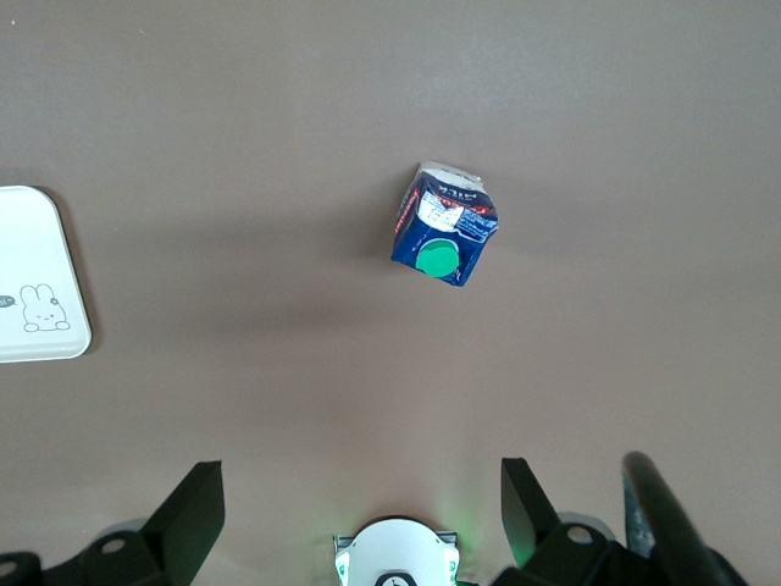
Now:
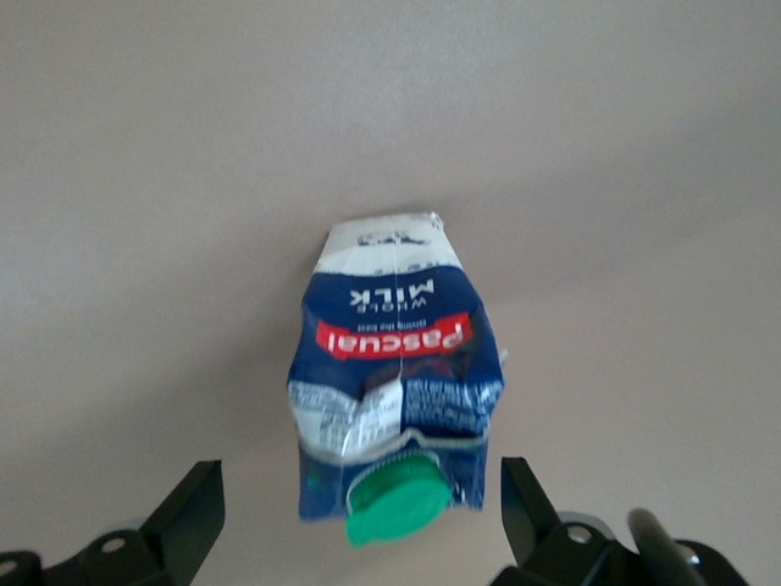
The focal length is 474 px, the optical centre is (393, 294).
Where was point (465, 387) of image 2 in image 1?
[483, 218]
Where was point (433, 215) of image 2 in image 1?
[478, 178]
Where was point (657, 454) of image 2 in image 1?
[543, 377]
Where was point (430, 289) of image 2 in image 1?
[474, 196]
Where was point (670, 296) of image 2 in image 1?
[587, 282]
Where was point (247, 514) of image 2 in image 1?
[294, 310]
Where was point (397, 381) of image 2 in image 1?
[461, 207]
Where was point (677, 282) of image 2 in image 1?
[594, 276]
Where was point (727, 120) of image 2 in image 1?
[654, 196]
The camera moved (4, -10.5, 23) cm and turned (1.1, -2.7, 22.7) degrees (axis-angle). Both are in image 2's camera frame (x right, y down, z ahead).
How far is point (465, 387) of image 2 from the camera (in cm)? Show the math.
In image 1: (483, 218)
Lens distortion: small
With the camera's turn undone = (483, 218) rotated by (-1.1, 2.7, -22.7) degrees = (471, 193)
Parallax in y = 193 − 387 = -194 px
Pixels from centre = 193 − 294 = -101 px
Depth = (focal length × move down − pixels from centre × move ahead) / parallax = (474 × (-10.5) − (-101) × 23) / (-194) = (-4977 − (-2323)) / (-194) = -2654 / (-194) = 13.7 cm
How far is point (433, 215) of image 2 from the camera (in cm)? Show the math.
In image 1: (478, 178)
Lens distortion: small
With the camera's turn undone = (478, 178) rotated by (-1.1, 2.7, -22.7) degrees = (450, 158)
Parallax in y = 158 − 215 = -57 px
Pixels from centre = 158 − 294 = -136 px
Depth = (focal length × move down − pixels from centre × move ahead) / parallax = (474 × (-10.5) − (-136) × 23) / (-57) = (-4977 − (-3128)) / (-57) = -1849 / (-57) = 32.4 cm
